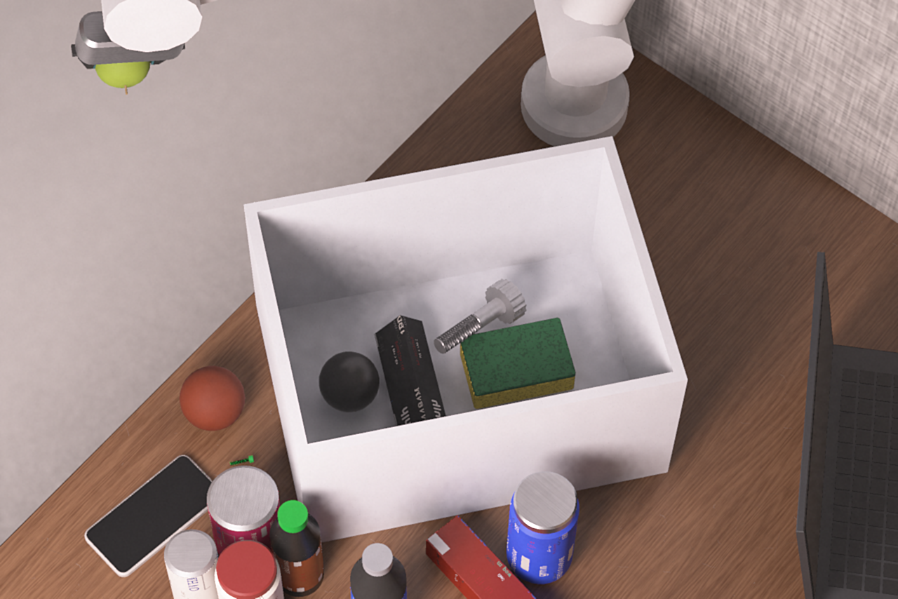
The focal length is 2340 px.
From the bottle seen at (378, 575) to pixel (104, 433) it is 1.0 meters.
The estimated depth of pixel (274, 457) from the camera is 2.6 meters.
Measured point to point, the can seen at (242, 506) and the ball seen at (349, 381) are 0.2 meters apart.
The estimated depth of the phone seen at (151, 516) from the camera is 2.5 meters.
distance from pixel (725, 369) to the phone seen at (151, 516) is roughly 0.7 meters
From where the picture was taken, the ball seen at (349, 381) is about 2.5 meters away.
